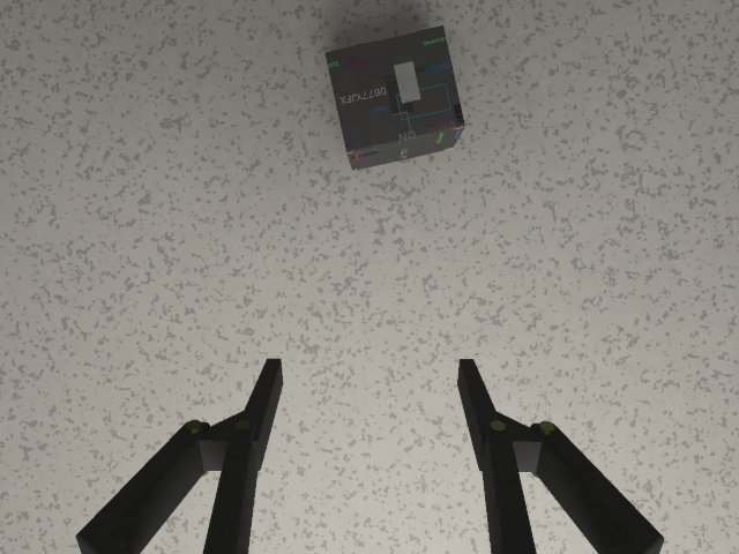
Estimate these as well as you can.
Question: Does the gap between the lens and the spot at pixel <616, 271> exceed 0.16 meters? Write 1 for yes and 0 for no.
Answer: 1

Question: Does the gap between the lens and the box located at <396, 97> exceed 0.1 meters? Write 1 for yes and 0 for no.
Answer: 1

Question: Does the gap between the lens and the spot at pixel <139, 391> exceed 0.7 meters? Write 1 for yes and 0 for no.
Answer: 0

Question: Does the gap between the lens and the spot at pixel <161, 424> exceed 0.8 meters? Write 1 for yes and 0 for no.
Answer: 0

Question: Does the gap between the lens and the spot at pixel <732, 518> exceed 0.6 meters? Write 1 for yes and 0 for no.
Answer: 0

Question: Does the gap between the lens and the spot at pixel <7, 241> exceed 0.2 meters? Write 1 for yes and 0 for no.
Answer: 1

